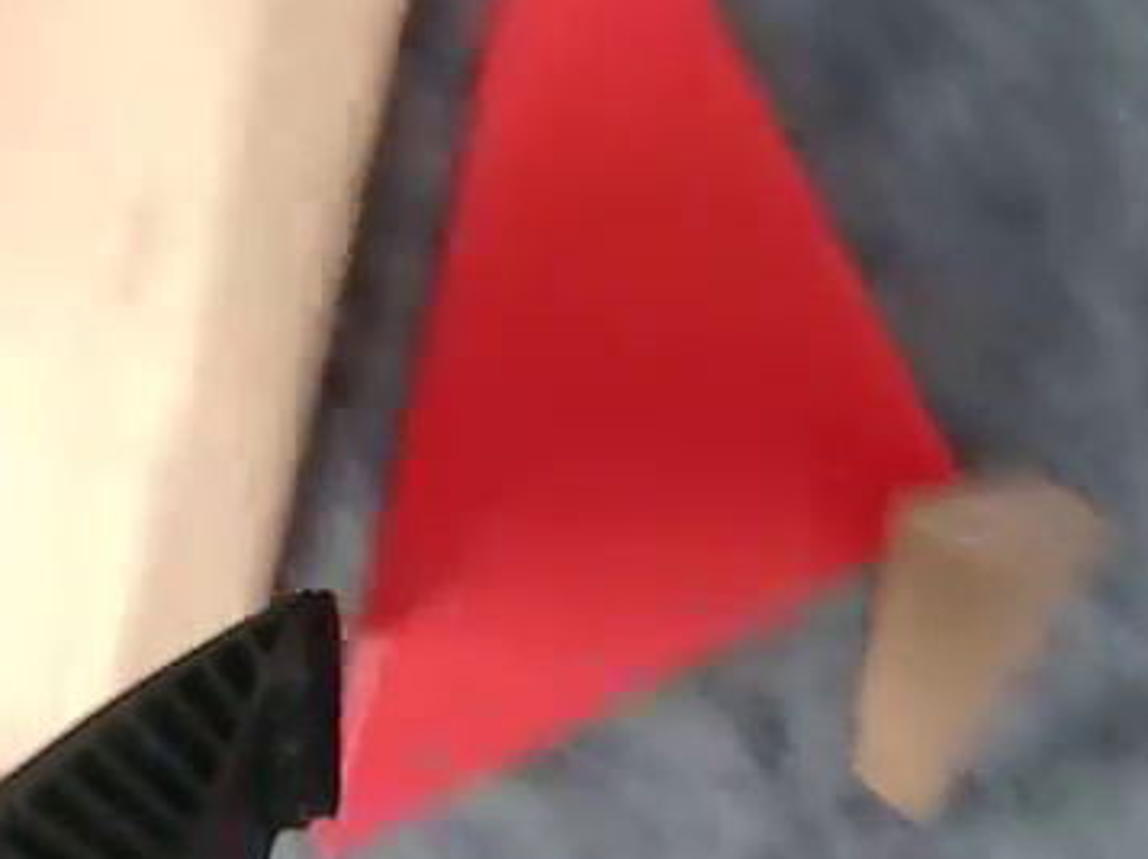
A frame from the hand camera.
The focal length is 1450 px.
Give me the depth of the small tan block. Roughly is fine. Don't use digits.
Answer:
thirteen centimetres
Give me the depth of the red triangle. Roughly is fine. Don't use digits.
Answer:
thirteen centimetres
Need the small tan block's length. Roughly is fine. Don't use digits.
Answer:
three centimetres
